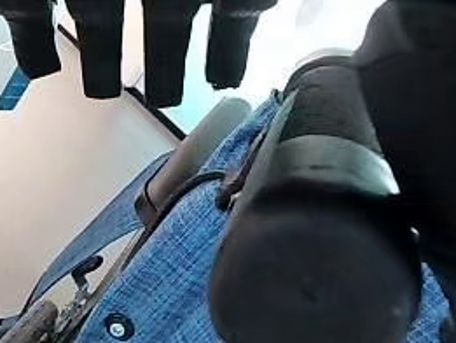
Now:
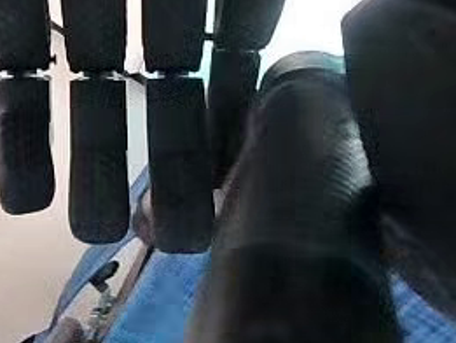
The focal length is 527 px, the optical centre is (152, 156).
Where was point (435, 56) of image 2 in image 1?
on the gripper
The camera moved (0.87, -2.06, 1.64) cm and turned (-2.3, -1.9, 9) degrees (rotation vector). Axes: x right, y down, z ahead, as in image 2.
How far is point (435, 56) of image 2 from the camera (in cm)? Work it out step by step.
In image 1: it moves with the camera, so can't triangulate
Depth by eye ≈ 5.6 cm
